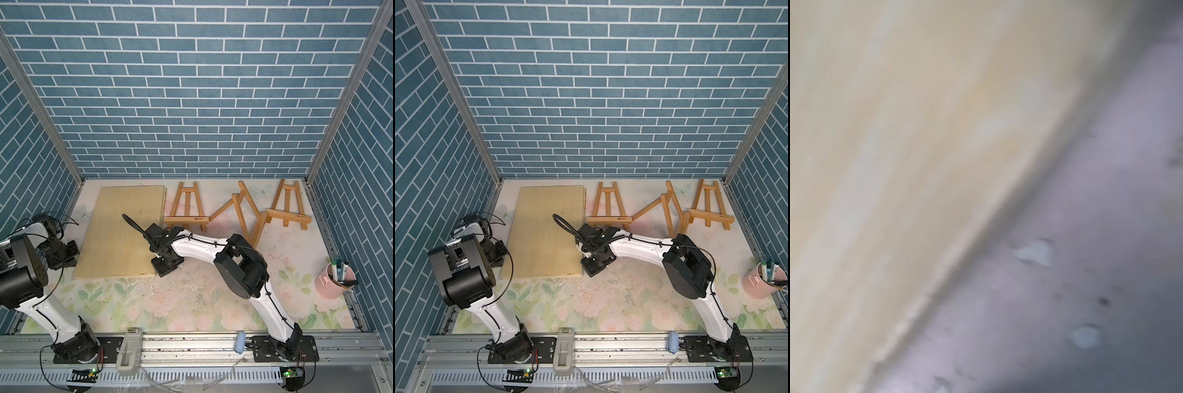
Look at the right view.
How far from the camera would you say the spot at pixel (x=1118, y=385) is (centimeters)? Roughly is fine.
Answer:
8 centimeters.
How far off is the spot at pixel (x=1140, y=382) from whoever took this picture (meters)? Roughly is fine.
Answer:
0.08 meters.
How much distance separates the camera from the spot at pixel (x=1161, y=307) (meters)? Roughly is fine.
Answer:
0.08 meters.
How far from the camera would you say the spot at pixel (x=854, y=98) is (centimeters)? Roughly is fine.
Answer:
6 centimeters.
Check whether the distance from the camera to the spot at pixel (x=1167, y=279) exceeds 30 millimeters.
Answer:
Yes.
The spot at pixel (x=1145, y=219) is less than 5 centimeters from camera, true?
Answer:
No.
